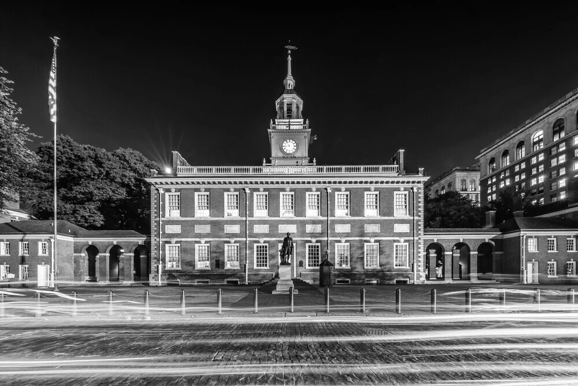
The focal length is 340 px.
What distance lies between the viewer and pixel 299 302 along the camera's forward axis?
53.2ft

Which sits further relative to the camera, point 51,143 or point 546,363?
point 51,143

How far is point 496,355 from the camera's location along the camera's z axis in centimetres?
770

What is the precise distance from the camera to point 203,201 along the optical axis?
32406 mm

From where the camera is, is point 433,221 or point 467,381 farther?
point 433,221

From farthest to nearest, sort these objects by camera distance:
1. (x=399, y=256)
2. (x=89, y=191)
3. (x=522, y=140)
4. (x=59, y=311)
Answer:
(x=522, y=140)
(x=89, y=191)
(x=399, y=256)
(x=59, y=311)

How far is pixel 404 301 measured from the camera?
17.3 m

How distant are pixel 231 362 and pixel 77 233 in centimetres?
3196

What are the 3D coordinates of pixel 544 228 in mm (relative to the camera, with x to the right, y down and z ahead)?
(24049, 3377, 31891)

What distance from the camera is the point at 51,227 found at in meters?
31.0

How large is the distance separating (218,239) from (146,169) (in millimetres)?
21090

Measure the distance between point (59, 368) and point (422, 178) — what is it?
3054 centimetres

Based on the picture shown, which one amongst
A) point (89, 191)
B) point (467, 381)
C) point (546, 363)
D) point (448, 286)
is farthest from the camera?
point (89, 191)

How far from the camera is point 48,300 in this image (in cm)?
1720

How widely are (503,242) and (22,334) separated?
37.9 m

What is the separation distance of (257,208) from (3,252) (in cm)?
2306

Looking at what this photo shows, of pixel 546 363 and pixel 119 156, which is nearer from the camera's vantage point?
pixel 546 363

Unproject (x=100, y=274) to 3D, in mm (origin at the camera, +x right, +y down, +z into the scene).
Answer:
(-18194, 7857, 32625)

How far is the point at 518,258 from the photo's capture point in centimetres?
3184

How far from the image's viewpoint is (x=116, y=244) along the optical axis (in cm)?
3281

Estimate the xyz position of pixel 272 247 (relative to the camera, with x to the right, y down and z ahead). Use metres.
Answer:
(-1.54, 5.08, 31.66)

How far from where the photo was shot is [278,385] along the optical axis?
5.79 meters

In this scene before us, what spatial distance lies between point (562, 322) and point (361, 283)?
1912 cm
